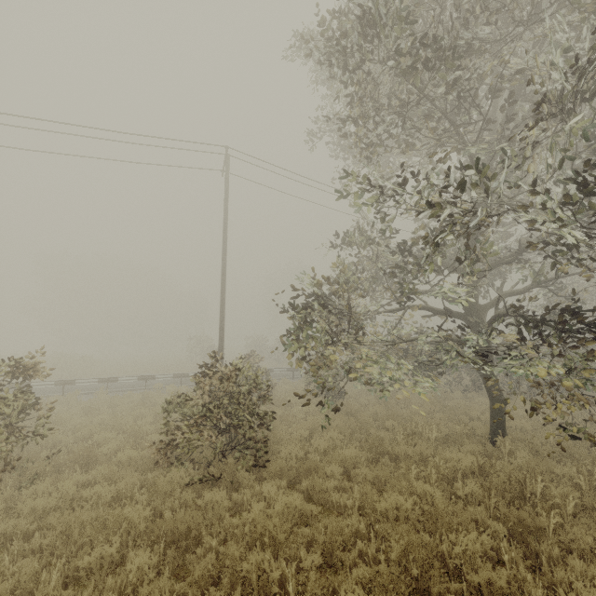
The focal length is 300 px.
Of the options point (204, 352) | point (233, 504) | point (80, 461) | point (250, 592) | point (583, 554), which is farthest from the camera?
point (204, 352)

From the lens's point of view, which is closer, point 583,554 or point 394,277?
point 583,554

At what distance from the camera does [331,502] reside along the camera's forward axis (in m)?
6.13

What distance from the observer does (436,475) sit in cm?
638

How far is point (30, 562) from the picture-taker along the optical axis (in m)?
4.19

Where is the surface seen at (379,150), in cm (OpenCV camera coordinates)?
(351, -635, 1283)

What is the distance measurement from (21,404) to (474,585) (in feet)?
30.3

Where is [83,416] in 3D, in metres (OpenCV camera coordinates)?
(-8.47, 4.68, 11.76)

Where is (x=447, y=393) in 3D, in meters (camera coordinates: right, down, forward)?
(7.52, 4.80, 15.00)

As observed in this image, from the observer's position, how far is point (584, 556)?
4.48 m

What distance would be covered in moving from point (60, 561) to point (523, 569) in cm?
646

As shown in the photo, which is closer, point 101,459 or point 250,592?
point 250,592

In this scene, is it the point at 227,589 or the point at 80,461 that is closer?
the point at 227,589

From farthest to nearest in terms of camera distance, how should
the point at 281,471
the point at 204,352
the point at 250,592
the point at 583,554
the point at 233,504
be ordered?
the point at 204,352 → the point at 281,471 → the point at 233,504 → the point at 583,554 → the point at 250,592

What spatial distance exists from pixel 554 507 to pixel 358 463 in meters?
3.90

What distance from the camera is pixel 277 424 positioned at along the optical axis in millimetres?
10203
